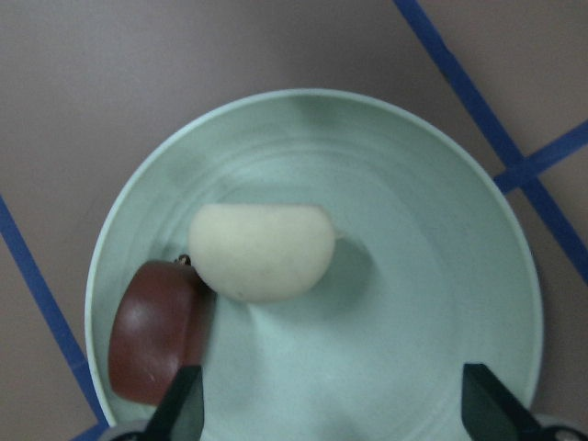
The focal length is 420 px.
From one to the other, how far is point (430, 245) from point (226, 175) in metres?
0.107

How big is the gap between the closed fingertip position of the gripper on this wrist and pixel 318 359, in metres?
0.050

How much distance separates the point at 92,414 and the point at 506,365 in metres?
0.206

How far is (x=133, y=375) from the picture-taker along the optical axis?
17.4cm

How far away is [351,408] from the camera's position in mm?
205

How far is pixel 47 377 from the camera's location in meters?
0.225

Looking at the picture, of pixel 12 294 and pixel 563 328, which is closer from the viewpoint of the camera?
pixel 563 328

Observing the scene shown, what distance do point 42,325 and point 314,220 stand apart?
0.163 metres

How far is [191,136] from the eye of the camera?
0.203m

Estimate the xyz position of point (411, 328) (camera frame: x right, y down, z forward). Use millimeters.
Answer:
(55, 53, 206)

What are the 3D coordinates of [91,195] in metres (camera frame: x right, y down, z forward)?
(-0.113, -0.013, 0.232)

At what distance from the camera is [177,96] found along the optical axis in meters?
0.231

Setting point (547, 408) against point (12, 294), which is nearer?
point (547, 408)

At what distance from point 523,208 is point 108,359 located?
202 mm

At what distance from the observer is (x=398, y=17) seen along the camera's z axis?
222 millimetres

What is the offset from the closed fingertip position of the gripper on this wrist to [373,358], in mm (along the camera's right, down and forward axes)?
(25, 9, 46)

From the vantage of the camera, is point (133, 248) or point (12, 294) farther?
point (12, 294)

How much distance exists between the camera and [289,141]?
0.700 feet

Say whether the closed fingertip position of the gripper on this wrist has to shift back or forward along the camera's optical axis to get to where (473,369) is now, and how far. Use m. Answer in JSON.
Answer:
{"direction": "back", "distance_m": 0.022}

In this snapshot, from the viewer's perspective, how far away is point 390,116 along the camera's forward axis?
0.194m

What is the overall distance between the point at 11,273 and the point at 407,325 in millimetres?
214

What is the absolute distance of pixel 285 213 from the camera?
18.1cm

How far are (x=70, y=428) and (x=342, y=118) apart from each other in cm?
21.2

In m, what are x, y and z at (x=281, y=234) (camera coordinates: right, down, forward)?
(-0.007, 0.006, 0.176)

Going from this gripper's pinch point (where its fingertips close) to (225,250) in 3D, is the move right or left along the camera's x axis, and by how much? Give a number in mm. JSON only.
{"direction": "left", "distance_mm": 42}
